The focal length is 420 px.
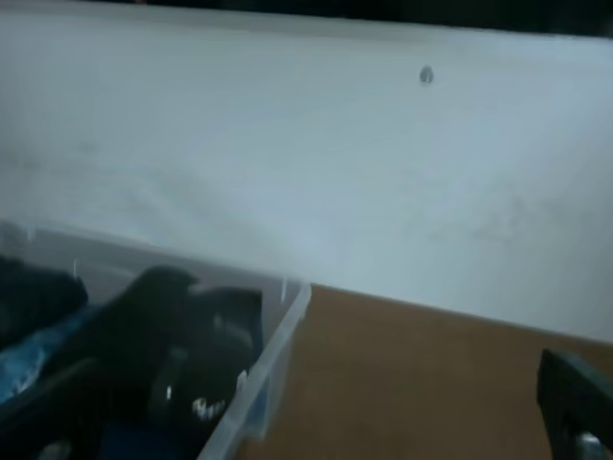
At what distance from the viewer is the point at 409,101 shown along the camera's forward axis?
557 mm

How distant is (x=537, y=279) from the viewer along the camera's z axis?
1.979ft

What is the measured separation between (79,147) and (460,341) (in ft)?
2.237

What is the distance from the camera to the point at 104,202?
72.7cm

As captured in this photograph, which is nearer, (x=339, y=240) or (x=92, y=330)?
(x=92, y=330)

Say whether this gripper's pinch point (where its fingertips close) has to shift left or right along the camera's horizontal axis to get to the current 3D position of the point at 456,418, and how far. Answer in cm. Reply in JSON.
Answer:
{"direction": "right", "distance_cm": 16.5}

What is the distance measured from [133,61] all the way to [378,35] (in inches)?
14.45

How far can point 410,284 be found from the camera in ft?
2.134

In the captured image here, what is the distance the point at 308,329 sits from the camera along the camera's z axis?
1.896 feet

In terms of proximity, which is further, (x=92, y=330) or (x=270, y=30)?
(x=270, y=30)

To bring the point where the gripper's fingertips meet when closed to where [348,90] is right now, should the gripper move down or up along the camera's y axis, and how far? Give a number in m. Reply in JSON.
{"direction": "up", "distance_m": 0.227}

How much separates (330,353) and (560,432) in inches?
18.19

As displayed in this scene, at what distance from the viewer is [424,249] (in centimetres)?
62.6

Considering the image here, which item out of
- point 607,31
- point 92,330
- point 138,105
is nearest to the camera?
point 92,330

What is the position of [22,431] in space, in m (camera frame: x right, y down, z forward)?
(-0.047, 0.033, 0.068)

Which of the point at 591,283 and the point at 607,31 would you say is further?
the point at 591,283

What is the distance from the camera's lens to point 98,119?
672mm

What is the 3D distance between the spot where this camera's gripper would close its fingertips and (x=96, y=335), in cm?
24.5

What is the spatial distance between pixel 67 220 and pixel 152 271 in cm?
45.3

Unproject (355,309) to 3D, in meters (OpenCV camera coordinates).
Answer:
(0.075, 0.122, 0.635)

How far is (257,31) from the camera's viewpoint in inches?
22.38

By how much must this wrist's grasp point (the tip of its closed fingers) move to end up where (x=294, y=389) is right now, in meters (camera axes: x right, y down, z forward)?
(-0.014, 0.146, 0.374)

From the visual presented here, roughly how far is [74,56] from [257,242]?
0.408 meters

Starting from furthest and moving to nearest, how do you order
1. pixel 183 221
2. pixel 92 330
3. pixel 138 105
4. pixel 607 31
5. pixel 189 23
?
pixel 183 221 > pixel 138 105 > pixel 189 23 > pixel 607 31 > pixel 92 330

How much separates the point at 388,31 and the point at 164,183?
0.416 metres

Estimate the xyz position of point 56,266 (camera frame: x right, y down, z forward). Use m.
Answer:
(-0.296, 0.043, 0.489)

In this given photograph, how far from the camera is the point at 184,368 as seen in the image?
278mm
